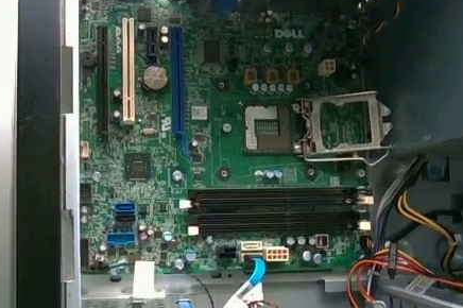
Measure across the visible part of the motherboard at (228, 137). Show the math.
Physical size ≈ 21.8 cm
Edge pixels: (228, 12), (228, 270)
Size in the image = 270 - 12 = 258 px
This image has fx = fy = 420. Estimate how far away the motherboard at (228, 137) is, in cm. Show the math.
Depth = focal length × physical size / size in the image = 420 × 21.8 / 258 = 35.5 cm
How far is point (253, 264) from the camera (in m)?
0.345
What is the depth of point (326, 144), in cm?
35.3
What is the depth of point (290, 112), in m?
0.356
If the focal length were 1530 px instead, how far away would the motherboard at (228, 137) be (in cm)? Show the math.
Depth = focal length × physical size / size in the image = 1530 × 21.8 / 258 = 129.3 cm
